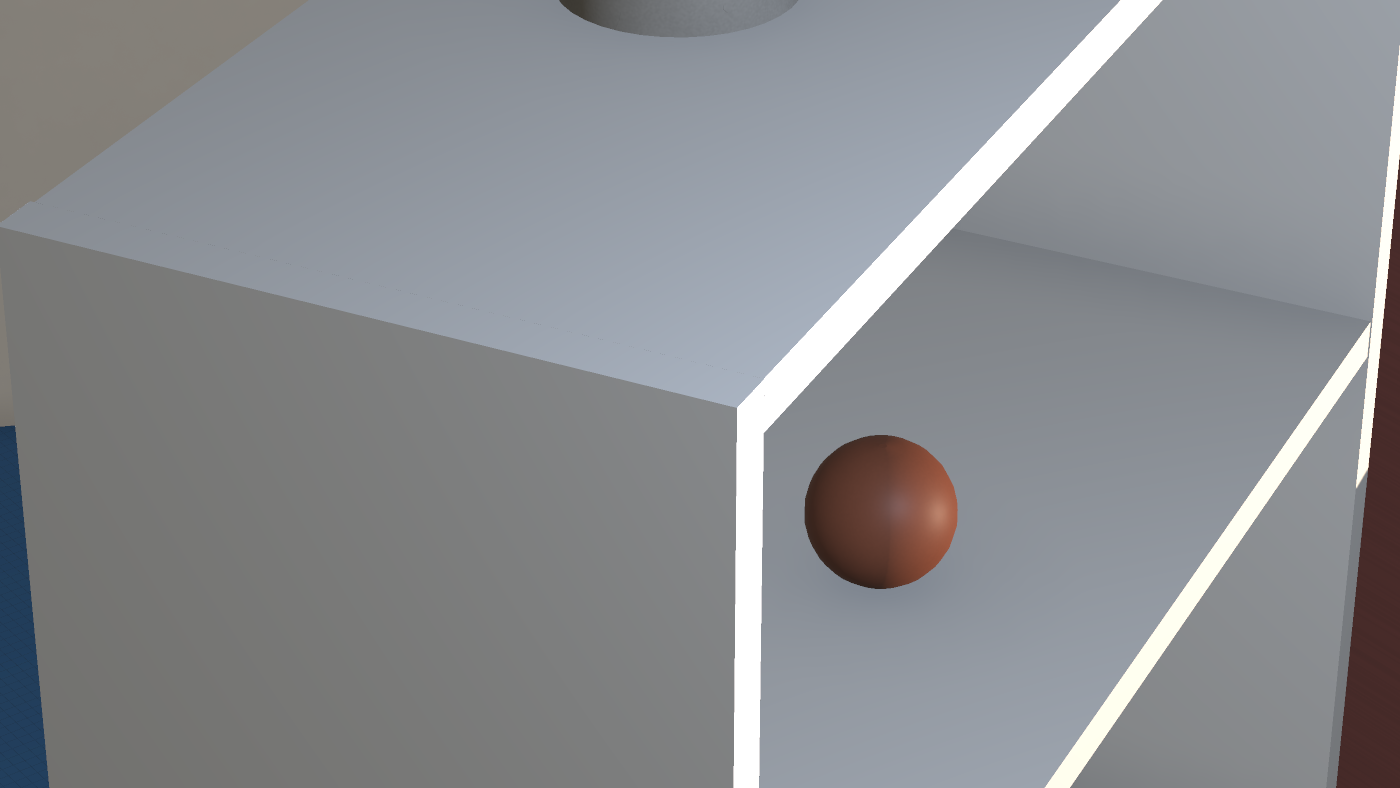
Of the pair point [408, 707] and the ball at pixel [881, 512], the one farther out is the ball at pixel [881, 512].
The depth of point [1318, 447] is 130 cm.
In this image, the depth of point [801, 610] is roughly 113 cm.
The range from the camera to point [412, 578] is 85 cm.
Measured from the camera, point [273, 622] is 88 cm away.
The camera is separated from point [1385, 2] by 122 cm.
